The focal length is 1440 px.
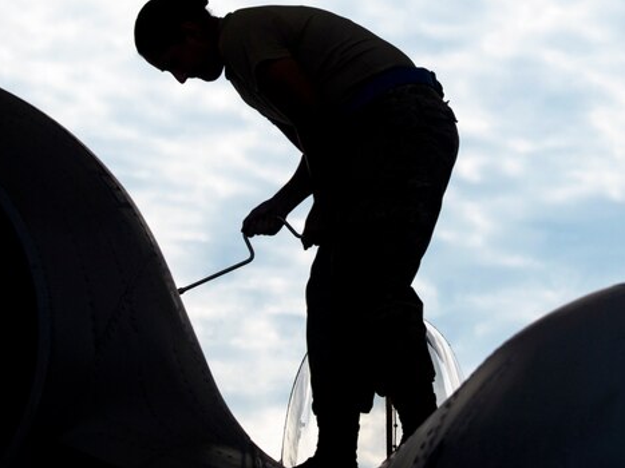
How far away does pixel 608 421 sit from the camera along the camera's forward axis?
6.88ft

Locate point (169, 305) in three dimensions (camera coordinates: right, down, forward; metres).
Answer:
(-0.41, 0.20, 4.16)

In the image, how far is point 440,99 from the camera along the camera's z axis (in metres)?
4.33

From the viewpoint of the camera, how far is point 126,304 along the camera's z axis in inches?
150

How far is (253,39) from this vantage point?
4.33m

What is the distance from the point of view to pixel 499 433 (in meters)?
2.29

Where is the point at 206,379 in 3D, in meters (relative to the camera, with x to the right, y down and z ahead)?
(-0.31, 0.42, 4.27)

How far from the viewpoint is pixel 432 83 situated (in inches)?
171

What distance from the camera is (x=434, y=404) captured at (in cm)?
394

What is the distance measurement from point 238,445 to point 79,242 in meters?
0.77

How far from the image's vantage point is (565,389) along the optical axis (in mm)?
2225

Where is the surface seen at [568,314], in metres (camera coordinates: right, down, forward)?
(0.44, 0.14, 2.48)

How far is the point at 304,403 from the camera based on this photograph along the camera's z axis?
22.0ft
